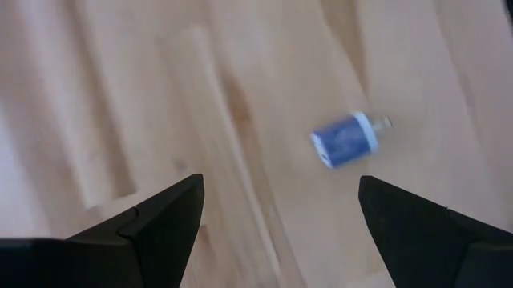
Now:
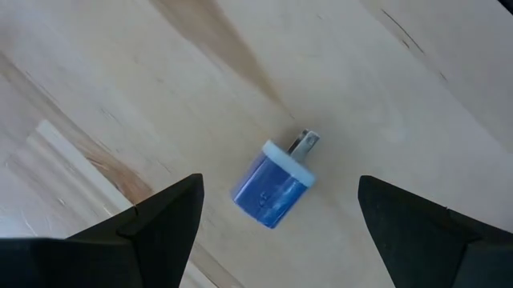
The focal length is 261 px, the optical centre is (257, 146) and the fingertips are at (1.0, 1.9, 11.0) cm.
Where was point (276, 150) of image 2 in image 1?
[364, 120]
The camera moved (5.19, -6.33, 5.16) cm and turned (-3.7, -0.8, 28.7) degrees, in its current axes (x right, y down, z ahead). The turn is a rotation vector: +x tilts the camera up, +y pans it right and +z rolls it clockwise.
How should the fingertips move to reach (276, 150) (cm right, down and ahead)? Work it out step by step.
Same point in image 1: (364, 120)
Lens distortion: small
Corrected for the turn = (364, 120) rotated by (3.7, 0.8, -28.7) degrees = (339, 53)
Disparity in y = 53 - 150 = -97 px
Pixels from centre = 53 - 146 = -93 px
Depth = (focal length × move down - pixels from centre × move ahead) / disparity = (261 × (-6.33) - (-93) × 5.16) / (-97) = (-1652.13 - (-479.88)) / (-97) = -1172.25 / (-97) = 12.1 cm
Right of the camera = (x - centre x) × depth / focal length = (276 - 257) × 12.1 / 261 = 0.9 cm
Down from the camera = (y - centre y) × depth / focal length = (150 - 146) × 12.1 / 261 = 0.2 cm
From the fingertips = (right, down, depth) - fingertips = (0.9, 0.2, 12.1) - (1.0, 1.9, 11.0) = (-0.1, -1.7, 1.1) cm
Between the fingers? no
